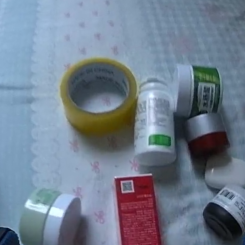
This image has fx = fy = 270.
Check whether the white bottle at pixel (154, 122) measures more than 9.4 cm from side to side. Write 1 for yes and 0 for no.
0
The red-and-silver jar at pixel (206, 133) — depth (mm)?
290 mm
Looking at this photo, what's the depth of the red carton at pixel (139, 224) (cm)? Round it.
25 cm
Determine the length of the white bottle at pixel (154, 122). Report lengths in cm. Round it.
11 cm
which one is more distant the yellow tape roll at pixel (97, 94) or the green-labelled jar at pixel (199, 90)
the yellow tape roll
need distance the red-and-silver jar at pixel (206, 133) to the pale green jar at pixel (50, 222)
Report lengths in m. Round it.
0.19 m
